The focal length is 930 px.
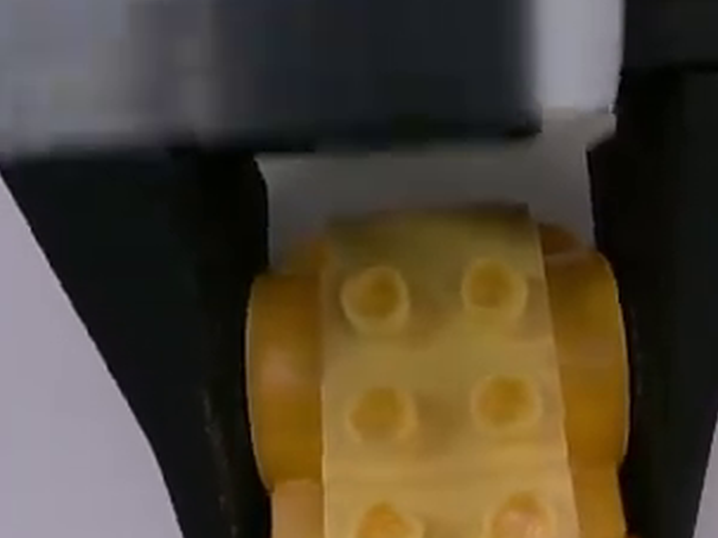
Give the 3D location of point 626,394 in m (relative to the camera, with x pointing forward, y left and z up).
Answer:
(0.121, -0.036, -0.017)

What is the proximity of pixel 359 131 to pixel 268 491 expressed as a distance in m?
0.068

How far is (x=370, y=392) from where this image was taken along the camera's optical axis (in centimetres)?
11.5

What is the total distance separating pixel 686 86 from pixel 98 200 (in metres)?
0.068

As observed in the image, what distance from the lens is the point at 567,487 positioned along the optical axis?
4.37 inches

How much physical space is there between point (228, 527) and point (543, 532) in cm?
4.4

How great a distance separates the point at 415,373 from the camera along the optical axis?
0.378 ft

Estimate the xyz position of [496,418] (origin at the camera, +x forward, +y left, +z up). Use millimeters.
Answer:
(113, -17, -18)

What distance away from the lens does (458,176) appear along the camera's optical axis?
0.596 feet

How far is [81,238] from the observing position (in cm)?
11.2

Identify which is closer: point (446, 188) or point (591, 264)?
point (591, 264)

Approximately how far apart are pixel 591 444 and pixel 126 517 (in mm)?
79

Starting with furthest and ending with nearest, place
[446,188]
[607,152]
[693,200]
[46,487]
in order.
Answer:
[446,188], [46,487], [607,152], [693,200]

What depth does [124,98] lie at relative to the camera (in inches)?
2.99

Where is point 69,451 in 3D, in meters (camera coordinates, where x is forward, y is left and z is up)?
(0.162, 0.048, -0.031)

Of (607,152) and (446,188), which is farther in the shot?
(446,188)

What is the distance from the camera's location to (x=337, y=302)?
0.118 m

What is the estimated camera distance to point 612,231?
13.0cm

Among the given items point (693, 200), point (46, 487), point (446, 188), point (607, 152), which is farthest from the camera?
point (446, 188)

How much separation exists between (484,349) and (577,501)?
25mm

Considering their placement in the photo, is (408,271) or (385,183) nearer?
(408,271)

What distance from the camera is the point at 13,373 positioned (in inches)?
6.70

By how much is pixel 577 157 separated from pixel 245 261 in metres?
0.081
